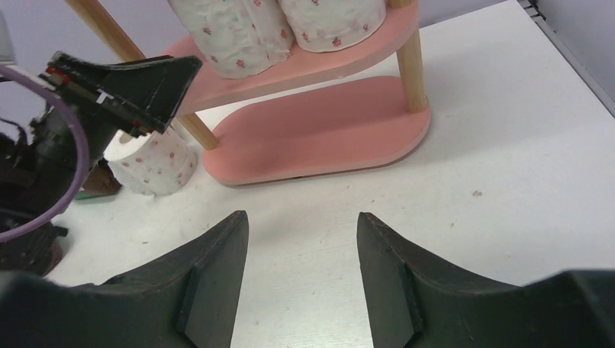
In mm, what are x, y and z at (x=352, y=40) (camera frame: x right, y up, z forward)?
(46, 138, 344)

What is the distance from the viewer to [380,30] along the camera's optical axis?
1.137 ft

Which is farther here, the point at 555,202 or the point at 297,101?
the point at 297,101

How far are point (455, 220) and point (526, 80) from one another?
0.256 meters

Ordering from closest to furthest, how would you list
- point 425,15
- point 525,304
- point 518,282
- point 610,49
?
point 525,304 → point 518,282 → point 610,49 → point 425,15

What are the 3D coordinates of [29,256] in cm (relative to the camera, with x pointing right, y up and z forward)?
(-25.4, -7.6, 29.9)

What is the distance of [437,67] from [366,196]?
272mm

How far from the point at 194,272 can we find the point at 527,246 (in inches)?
15.38

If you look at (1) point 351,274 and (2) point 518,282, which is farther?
(1) point 351,274

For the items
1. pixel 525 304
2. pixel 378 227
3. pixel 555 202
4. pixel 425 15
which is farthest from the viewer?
pixel 425 15

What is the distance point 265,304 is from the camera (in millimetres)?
426

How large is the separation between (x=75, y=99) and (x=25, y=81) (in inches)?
1.69

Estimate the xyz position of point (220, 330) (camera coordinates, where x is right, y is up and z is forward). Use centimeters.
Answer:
(-2.7, -4.8, 10.0)

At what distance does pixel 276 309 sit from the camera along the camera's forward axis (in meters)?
0.418

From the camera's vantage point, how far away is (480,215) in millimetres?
395

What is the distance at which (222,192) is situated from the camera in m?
0.572

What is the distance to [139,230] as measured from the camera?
591 mm

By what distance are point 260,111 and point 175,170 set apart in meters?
0.186

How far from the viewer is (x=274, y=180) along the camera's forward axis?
21.31 inches

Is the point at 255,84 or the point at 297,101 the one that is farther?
the point at 297,101

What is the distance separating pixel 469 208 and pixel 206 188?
0.424m

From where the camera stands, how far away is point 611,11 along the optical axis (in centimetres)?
43.1

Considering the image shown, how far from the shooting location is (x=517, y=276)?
1.131 ft
